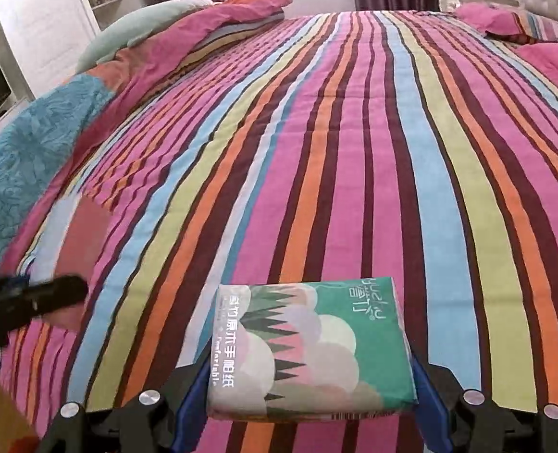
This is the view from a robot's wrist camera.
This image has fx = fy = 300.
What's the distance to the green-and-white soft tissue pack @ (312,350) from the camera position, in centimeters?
8.7 centimeters, roughly.
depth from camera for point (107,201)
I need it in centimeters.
Looks like 34.7 centimeters.
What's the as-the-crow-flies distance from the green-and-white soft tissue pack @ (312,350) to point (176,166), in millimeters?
Close to 312 millimeters.
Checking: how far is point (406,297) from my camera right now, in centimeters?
Close to 16.1 centimeters.
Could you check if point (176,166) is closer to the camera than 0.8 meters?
Yes.
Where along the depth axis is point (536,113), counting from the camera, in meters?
0.261 meters from the camera.
